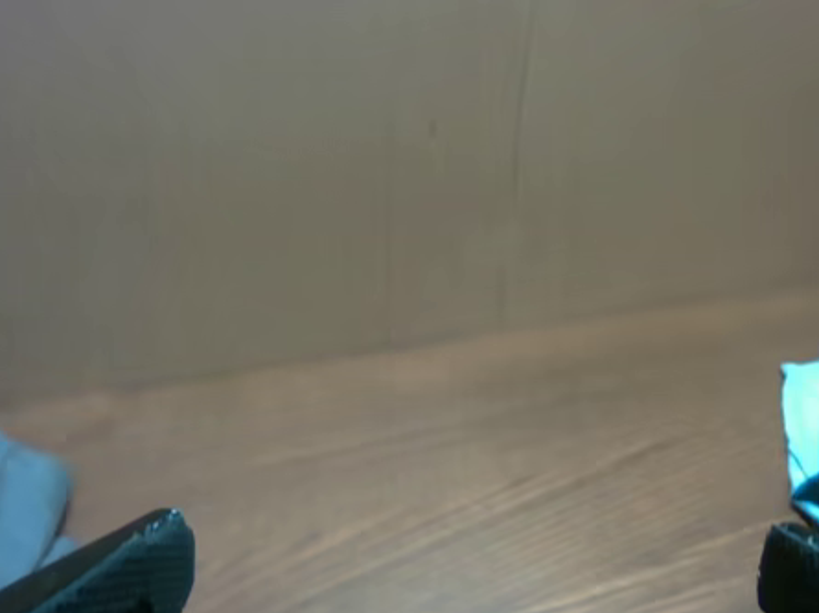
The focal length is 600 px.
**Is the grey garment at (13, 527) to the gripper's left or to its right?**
left

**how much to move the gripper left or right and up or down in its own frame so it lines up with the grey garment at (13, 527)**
left 31.5 cm, then down 22.2 cm

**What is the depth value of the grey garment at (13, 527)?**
40.0 cm

